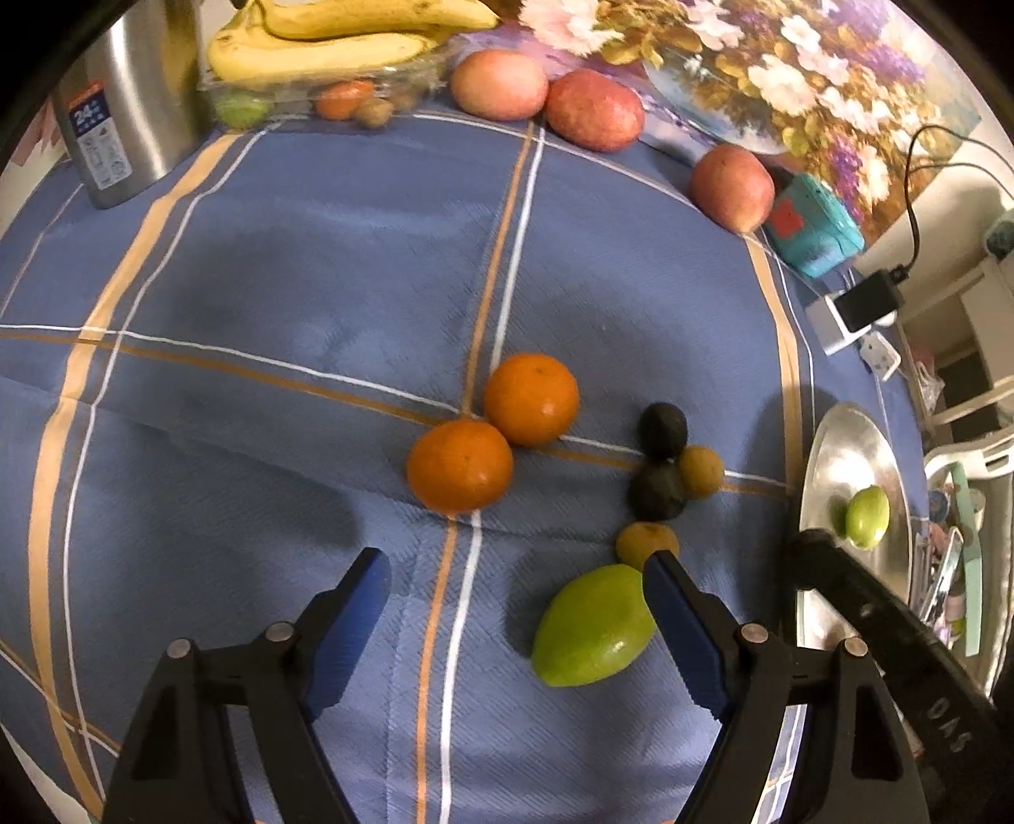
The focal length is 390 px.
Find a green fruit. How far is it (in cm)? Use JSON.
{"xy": [596, 625], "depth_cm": 12.0}
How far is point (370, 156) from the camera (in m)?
0.180
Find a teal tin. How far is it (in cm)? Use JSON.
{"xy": [811, 230], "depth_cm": 24.0}
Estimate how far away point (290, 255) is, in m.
0.152
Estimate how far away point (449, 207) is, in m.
0.183
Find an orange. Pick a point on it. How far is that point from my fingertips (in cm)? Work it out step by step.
Where the fingertips would meet: at (512, 547), depth ≈ 13.1 cm
Orange: at (462, 461), depth ≈ 12.2 cm
Forward = object depth - fingertip depth = 12.2 - 13.1 = -0.9 cm
Right of the fingertips ≈ -1.6 cm
Down from the fingertips ≈ -3.0 cm
Straight-line distance = sqrt(forward^2 + right^2 + down^2) = sqrt((-0.9)^2 + (-1.6)^2 + (-3.0)^2) = 3.5 cm
